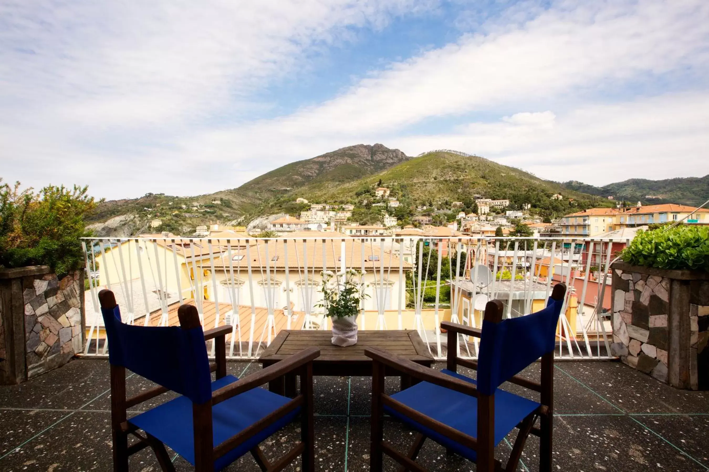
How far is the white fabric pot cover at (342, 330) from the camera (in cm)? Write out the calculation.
Opposite edges: (344, 316), (344, 346)
True span ≈ 18.6 cm
Span in the image = 346 - 316 = 30 px
Focal length ≈ 320 px
Depth = focal length × true span / span in the image = 320 × 18.6 / 30 = 198.4 cm
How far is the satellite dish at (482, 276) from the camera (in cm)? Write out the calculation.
Opposite edges: (480, 264), (480, 288)
True span ≈ 24.1 cm
Span in the image = 288 - 264 = 24 px
Depth = focal length × true span / span in the image = 320 × 24.1 / 24 = 321.3 cm
